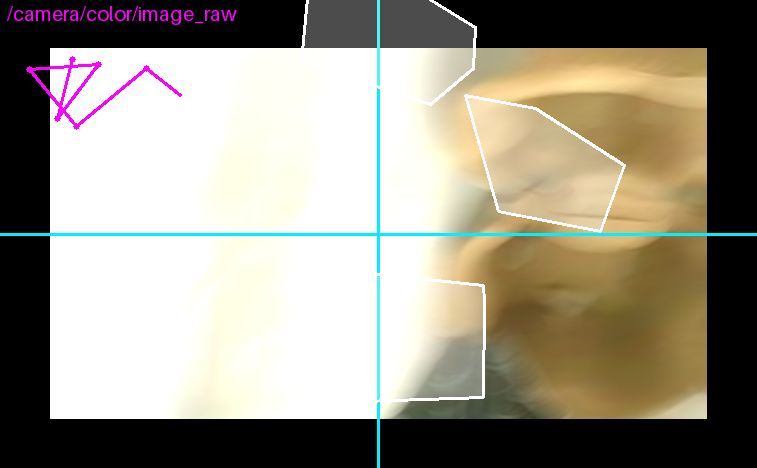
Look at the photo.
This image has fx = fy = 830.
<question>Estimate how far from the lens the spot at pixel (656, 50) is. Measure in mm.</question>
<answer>201 mm</answer>
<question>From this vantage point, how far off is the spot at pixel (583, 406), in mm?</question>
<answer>276 mm</answer>
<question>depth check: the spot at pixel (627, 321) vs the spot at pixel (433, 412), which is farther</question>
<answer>the spot at pixel (627, 321)</answer>
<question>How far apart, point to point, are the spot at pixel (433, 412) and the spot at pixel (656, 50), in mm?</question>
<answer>135 mm</answer>
